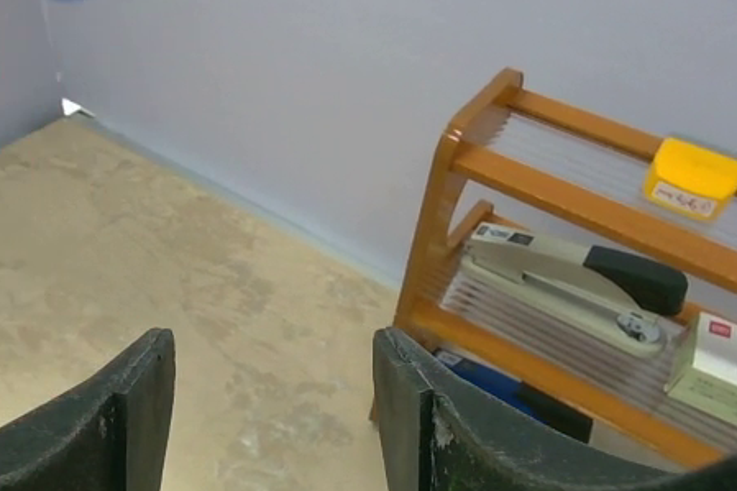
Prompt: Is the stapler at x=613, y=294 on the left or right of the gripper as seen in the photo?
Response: My answer: right.

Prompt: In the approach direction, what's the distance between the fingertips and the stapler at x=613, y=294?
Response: 183 millimetres more.

